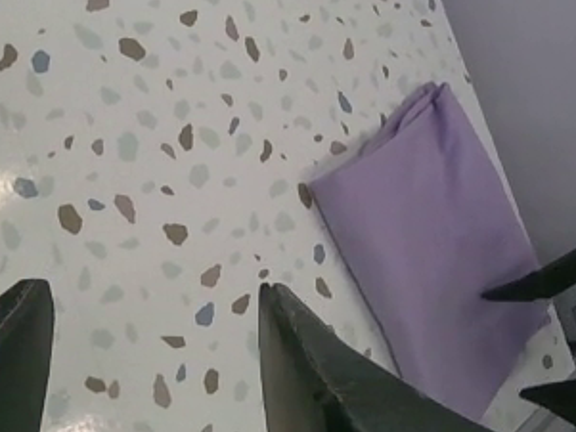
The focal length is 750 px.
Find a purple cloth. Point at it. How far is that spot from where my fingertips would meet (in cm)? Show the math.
Where the fingertips would meet: at (152, 294), depth ~ 14.8 cm
Purple cloth: at (418, 211), depth ~ 62.2 cm
Ahead = object depth - fingertip depth = 62.2 - 14.8 = 47.4 cm
Right of the fingertips ~ 19.5 cm
Down from the fingertips ~ 0.9 cm
Straight-line distance = sqrt(ahead**2 + right**2 + down**2) = sqrt(47.4**2 + 19.5**2 + 0.9**2) = 51.3 cm
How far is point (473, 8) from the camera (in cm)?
78.5
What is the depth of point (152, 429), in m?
0.445
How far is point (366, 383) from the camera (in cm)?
9.2
